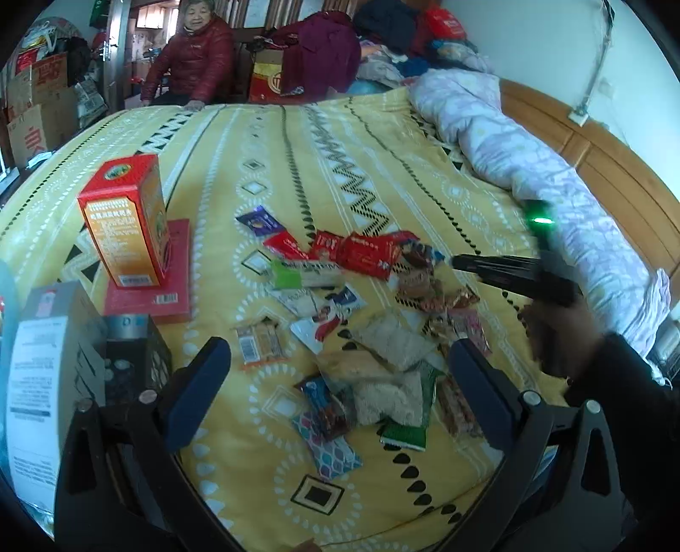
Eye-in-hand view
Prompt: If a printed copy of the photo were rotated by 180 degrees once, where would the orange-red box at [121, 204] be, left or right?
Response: right

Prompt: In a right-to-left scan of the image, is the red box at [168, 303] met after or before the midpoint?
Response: after

